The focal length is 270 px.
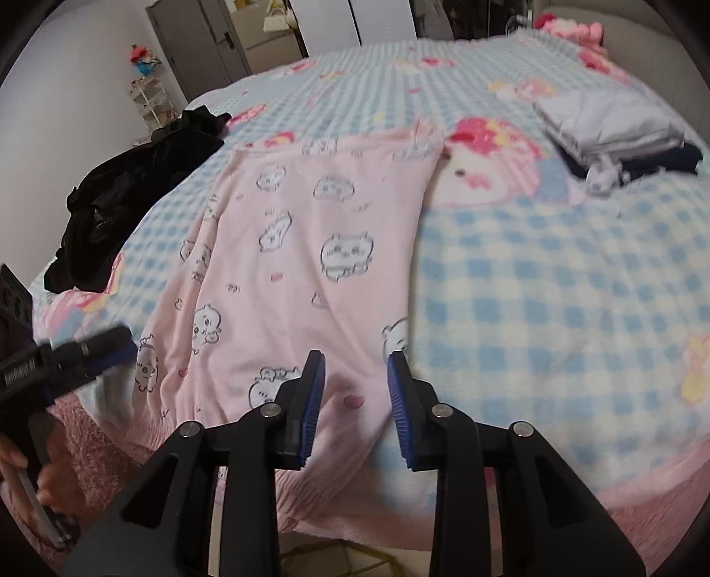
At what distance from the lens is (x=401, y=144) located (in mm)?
277

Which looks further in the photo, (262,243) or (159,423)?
(262,243)

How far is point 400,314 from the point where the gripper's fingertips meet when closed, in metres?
0.042

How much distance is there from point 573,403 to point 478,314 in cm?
7.9

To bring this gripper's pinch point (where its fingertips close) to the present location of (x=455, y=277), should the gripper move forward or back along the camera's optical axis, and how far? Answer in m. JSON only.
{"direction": "forward", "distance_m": 0.030}

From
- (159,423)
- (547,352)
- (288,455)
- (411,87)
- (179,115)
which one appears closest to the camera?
(288,455)

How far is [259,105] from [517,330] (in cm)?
82.2

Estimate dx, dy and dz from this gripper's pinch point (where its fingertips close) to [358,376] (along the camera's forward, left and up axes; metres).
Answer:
(0.011, -0.002, -0.010)

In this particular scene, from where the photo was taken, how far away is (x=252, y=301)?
0.617ft

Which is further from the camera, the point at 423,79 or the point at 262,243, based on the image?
the point at 423,79

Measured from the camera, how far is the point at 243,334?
0.567 feet

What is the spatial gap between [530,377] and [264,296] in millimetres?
176

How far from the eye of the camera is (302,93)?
58.7 cm

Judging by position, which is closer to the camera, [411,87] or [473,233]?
[473,233]

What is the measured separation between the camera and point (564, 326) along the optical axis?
0.400 ft

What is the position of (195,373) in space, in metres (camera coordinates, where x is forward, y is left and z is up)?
(0.158, 0.106, -0.057)

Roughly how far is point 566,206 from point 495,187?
0.220ft

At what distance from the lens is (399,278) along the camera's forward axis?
0.550 ft

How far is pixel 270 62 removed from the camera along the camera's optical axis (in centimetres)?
151.7

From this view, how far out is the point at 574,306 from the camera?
0.125 metres

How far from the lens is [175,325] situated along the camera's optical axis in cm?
19.1

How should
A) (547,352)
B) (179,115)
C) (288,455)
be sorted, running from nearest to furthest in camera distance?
(288,455) < (547,352) < (179,115)

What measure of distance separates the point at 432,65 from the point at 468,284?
2.412 ft

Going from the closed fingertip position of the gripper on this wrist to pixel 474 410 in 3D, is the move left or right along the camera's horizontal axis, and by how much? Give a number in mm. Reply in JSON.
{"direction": "right", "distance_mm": 60}

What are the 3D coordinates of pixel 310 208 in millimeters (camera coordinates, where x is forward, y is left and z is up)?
(239, 38, 72)

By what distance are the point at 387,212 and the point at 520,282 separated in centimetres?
11.4

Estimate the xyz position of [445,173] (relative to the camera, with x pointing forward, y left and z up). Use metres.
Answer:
(0.228, -0.087, 0.107)
